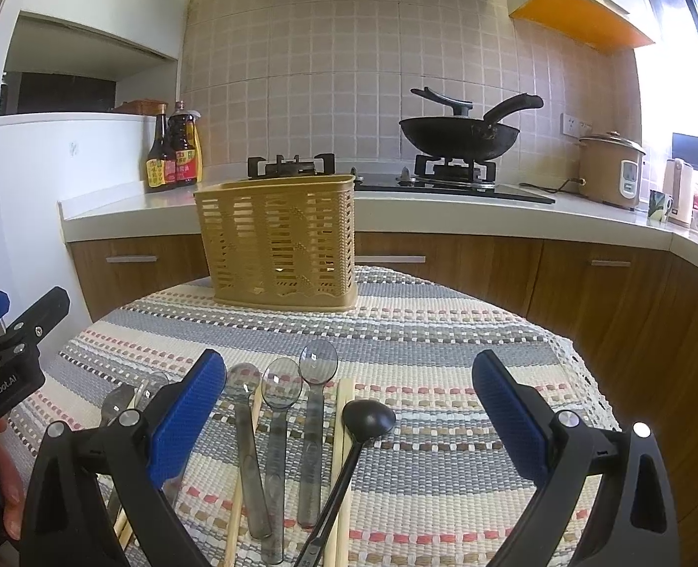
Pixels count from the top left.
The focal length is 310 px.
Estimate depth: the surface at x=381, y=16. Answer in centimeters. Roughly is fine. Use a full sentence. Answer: The depth of the surface at x=381, y=16 is 75 cm.
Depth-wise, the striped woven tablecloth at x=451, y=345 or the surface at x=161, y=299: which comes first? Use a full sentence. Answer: Depth-wise, of the striped woven tablecloth at x=451, y=345 and the surface at x=161, y=299, the nearer is the striped woven tablecloth at x=451, y=345.
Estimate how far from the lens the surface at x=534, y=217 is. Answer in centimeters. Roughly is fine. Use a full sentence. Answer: Looking through the camera, the surface at x=534, y=217 is about 44 cm away.
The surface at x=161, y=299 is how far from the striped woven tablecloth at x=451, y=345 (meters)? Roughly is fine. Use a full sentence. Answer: The striped woven tablecloth at x=451, y=345 and the surface at x=161, y=299 are 0.40 m apart.
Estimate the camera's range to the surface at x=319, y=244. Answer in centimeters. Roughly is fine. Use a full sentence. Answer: From the viewpoint of this photo, the surface at x=319, y=244 is 33 cm away.
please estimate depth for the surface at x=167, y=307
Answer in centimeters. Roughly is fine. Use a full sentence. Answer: From where the picture was taken, the surface at x=167, y=307 is about 37 cm away.
